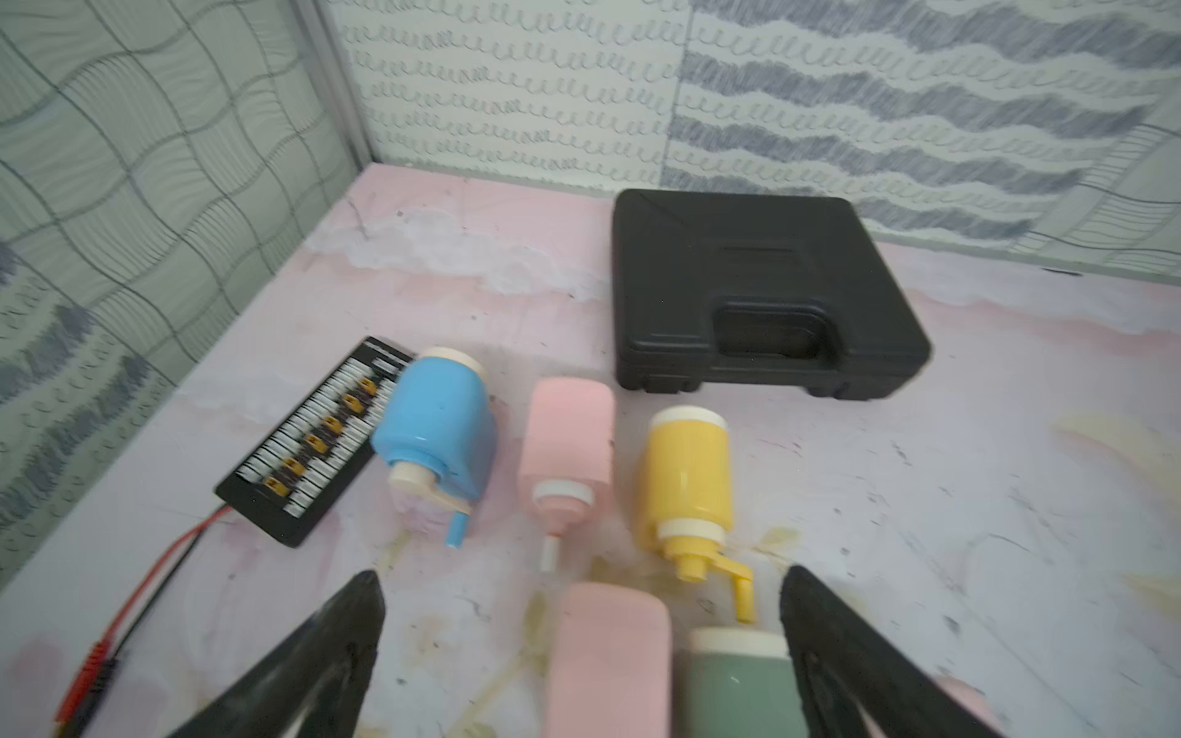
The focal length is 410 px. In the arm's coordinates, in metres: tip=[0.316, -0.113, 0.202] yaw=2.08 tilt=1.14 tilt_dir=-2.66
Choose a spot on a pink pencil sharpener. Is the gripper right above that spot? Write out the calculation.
Pink pencil sharpener: pixel (608, 658)
Going straight down, the gripper lands at: (568, 646)
Error right in the image ≈ 0.017 m
Error up in the image ≈ -0.004 m
Image right, in the arm's axes = (cos(yaw), sin(yaw)) = (cos(2.08), sin(2.08)) = (-0.487, 0.873)
Image up, in the arm's axes = (-sin(yaw), cos(yaw)) = (-0.873, -0.487)
Move = error right · image right + error up · image up = 0.017 · (-0.487, 0.873) + (-0.004) · (-0.873, -0.487) = (-0.005, 0.017) m
Goal = tip + move = (0.316, -0.113) + (-0.005, 0.017) = (0.311, -0.096) m
Length of the move = √((-0.005)² + 0.017²) = 0.018 m
Lined up (within 0.02 m)? 0.018 < 0.02, so yes
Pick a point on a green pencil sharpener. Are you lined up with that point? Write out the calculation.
Green pencil sharpener: pixel (742, 683)
Going straight down, the gripper lands at: (568, 646)
Error right in the image ≈ 0.073 m
Error up in the image ≈ -0.012 m
Image right, in the arm's axes = (cos(yaw), sin(yaw)) = (cos(2.08), sin(2.08)) = (-0.487, 0.873)
Image up, in the arm's axes = (-sin(yaw), cos(yaw)) = (-0.873, -0.487)
Move = error right · image right + error up · image up = 0.073 · (-0.487, 0.873) + (-0.012) · (-0.873, -0.487) = (-0.025, 0.070) m
Goal = tip + move = (0.316, -0.113) + (-0.025, 0.070) = (0.291, -0.043) m
Length of the move = √((-0.025)² + 0.070²) = 0.074 m
Lined up (within 0.02 m)? 0.074 ≥ 0.02, so no
